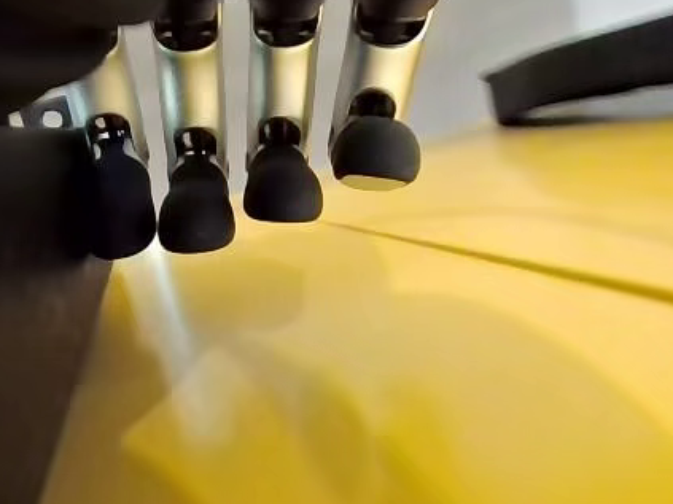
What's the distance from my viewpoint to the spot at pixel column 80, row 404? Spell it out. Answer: Eleven centimetres.
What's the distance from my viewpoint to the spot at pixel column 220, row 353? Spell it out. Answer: Thirteen centimetres.
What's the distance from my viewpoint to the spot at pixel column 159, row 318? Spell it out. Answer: Sixteen centimetres.
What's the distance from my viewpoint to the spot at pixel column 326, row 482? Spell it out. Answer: Eight centimetres.
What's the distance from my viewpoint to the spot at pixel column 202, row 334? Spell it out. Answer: Fourteen centimetres.
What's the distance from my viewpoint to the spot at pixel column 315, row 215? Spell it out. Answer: Thirteen centimetres.
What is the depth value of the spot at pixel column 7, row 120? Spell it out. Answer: Eight centimetres.
